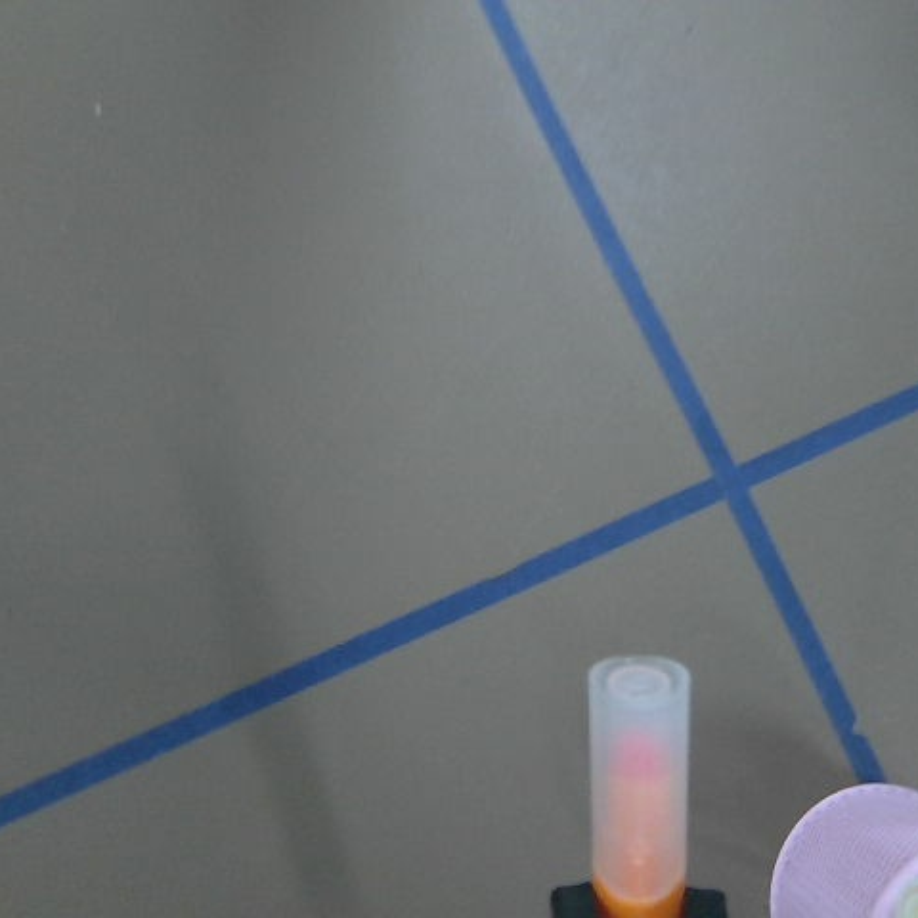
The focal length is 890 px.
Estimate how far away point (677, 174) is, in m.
0.38
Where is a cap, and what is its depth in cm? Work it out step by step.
Pixel: (635, 767)
Edge pixels: (591, 786), (687, 786)
Size in the image = 687 - 591 = 96 px
Real size: about 1.7 cm
Distance = focal length * real size / size in the image = 890 * 1.7 / 96 = 15.8 cm
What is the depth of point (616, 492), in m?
0.35
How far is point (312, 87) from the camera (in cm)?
37.5
